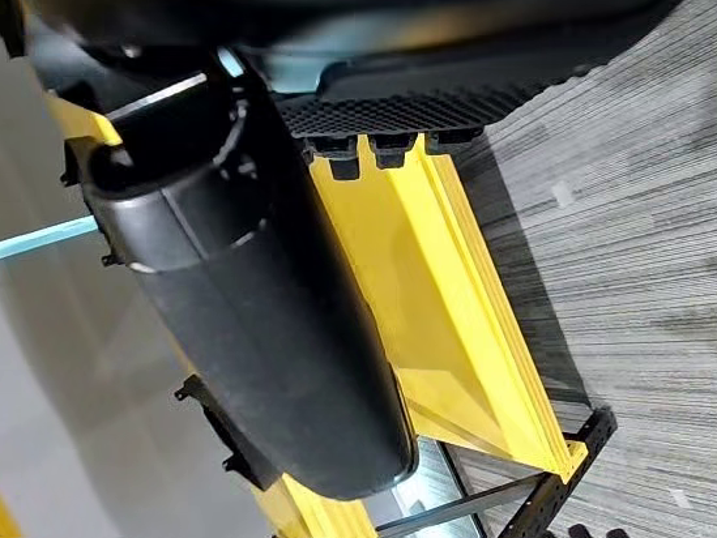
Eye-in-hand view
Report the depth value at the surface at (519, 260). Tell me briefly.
It's roughly 0.819 meters from the lens.
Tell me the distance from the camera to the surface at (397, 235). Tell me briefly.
It's 0.762 meters away.
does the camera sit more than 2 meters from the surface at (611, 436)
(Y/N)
N.
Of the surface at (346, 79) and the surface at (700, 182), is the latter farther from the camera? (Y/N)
Y.
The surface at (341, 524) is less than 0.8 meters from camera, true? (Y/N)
Y.
